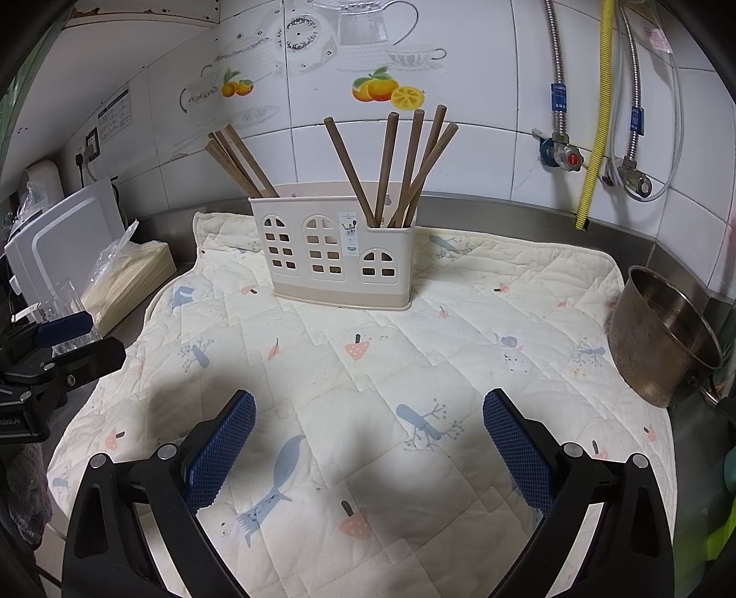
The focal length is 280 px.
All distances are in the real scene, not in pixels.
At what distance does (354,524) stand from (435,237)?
362mm

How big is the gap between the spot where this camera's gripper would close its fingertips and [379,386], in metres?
0.13

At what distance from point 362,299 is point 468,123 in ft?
0.94

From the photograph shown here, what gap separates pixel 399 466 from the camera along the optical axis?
0.636 ft

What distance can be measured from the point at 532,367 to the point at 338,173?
374 millimetres

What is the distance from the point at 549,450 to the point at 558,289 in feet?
1.25

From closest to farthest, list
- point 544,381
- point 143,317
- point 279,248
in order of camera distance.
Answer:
1. point 544,381
2. point 279,248
3. point 143,317

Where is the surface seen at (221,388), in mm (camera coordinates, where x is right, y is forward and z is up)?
(-151, 258, -78)

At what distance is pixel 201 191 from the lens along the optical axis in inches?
17.59

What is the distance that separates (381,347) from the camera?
0.981 feet

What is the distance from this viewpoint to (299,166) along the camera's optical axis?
1.300 feet

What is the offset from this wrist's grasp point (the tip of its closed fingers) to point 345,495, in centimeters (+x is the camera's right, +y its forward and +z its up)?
(-1.7, 4.7, -9.8)

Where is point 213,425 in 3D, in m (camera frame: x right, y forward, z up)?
(-0.049, 0.076, -0.036)

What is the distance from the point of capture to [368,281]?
32.8cm

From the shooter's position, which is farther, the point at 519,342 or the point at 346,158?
the point at 519,342

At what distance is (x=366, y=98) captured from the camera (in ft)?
1.03

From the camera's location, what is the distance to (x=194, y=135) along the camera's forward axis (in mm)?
374

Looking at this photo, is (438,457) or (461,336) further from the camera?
(461,336)

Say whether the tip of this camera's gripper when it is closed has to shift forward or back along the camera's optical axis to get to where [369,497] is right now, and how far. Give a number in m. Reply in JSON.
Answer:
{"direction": "forward", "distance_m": 0.046}

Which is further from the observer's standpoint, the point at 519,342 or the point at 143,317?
the point at 143,317

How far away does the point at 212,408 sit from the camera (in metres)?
0.24

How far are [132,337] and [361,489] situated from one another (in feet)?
1.35

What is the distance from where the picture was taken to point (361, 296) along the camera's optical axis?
13.51 inches

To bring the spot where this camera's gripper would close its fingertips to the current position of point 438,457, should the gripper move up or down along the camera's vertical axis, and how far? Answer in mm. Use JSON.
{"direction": "down", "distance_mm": 77}

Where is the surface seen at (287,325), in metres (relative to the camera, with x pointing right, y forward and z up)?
(-0.096, 0.332, -0.016)

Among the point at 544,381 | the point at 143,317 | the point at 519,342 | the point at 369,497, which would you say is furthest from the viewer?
the point at 143,317

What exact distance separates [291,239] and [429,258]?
0.653 feet
